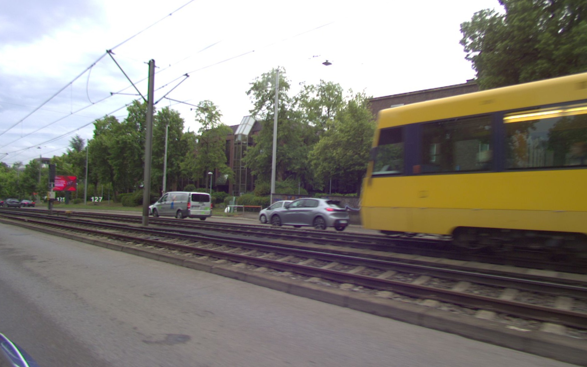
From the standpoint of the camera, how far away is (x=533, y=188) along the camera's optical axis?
6413 millimetres

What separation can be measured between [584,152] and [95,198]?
73411 millimetres

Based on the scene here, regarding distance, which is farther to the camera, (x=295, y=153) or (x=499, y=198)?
(x=295, y=153)

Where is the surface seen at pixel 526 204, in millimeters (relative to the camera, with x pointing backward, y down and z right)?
(-6431, 382, 4354)

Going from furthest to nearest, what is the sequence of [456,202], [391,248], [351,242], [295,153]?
[295,153] → [351,242] → [391,248] → [456,202]

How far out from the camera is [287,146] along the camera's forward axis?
36148 mm

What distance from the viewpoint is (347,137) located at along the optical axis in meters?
22.0

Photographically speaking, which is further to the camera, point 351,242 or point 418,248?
point 351,242

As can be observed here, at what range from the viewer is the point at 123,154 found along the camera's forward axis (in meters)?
53.1

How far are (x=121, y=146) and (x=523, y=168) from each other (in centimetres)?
5179

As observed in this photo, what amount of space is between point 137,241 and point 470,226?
418 inches

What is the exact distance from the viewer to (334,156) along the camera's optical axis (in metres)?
23.4

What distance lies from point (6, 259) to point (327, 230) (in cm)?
1021

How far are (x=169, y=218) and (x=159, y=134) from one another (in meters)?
27.0

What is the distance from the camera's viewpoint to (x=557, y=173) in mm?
6175

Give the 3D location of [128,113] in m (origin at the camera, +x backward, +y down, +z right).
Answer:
(-52.36, -10.21, -24.79)

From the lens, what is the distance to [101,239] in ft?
40.5

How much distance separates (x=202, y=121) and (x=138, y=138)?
1240 centimetres

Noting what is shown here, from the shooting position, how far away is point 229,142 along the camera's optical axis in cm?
5008

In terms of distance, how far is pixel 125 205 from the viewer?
172 feet

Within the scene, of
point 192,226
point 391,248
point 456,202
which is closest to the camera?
point 456,202

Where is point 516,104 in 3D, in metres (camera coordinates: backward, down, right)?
(-6.69, -1.48, 4.31)

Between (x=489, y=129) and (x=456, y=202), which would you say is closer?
(x=456, y=202)
